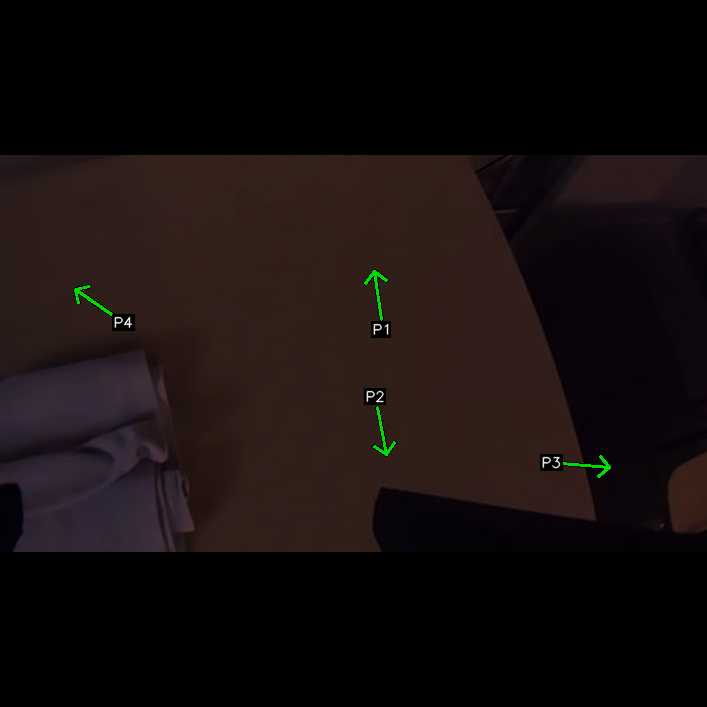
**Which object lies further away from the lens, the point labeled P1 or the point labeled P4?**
The point labeled P1.

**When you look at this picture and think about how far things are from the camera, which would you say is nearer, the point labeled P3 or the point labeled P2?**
The point labeled P2.

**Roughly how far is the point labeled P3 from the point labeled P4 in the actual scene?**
Approx. 144.3 centimeters.

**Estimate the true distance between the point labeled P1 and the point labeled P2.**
Approx. 12.8 centimeters.

